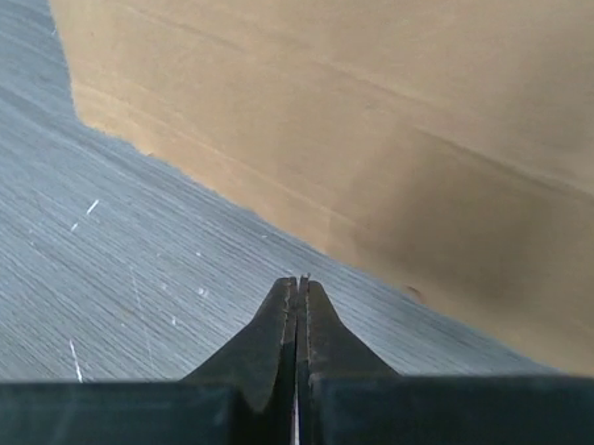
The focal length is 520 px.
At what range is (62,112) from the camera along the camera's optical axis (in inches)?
10.62

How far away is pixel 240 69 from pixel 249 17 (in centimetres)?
1.5

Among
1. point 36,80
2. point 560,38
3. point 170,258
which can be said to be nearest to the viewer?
point 560,38

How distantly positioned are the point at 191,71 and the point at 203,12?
0.063 feet

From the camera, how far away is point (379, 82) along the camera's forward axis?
13.5 centimetres

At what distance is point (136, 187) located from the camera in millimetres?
249

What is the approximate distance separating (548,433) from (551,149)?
10.6cm

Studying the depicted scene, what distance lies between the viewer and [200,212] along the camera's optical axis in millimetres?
232

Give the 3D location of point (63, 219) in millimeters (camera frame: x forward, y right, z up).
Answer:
(273, -123, 2)

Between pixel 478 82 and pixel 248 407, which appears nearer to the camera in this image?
pixel 248 407

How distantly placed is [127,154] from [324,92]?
5.48 inches

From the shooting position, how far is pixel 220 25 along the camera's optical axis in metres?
0.152

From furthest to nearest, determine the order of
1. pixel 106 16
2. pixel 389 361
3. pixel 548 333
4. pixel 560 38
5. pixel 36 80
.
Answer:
1. pixel 36 80
2. pixel 389 361
3. pixel 106 16
4. pixel 548 333
5. pixel 560 38

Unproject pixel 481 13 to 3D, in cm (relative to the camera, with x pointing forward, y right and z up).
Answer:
(12.2, 4.4, 4.9)

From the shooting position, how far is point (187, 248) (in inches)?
9.31

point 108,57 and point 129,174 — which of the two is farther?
point 129,174

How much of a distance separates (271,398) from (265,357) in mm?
22

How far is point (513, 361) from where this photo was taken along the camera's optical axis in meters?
0.175

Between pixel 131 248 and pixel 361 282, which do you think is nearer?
pixel 361 282

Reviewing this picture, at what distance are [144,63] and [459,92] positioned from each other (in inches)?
4.15

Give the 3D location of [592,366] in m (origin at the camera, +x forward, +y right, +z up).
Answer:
(0.137, 0.080, -0.039)

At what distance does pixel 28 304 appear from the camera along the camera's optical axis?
11.40 inches

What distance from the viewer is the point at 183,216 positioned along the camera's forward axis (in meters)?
0.236
